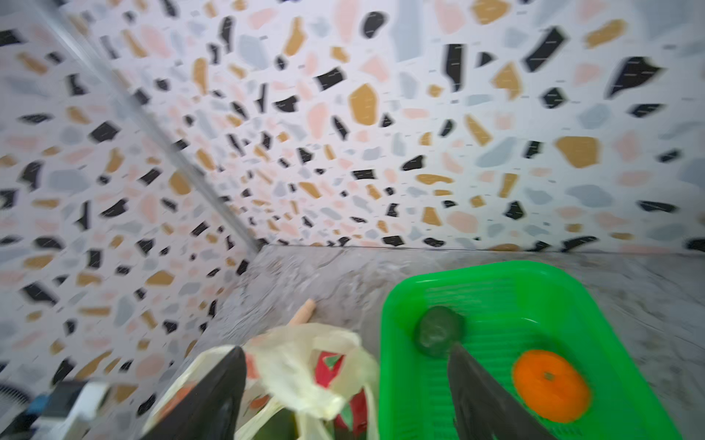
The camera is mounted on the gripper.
To line up with the orange at (x=552, y=387), does the gripper go right or left?

Right.

Looking at this photo, which direction (right or left) should the gripper shift to avoid the green basket at (x=525, y=306)?

Left.

i'm wondering: would 6 inches forward take the fingertips past the orange at (x=552, y=387)? Answer yes or no.

Yes.

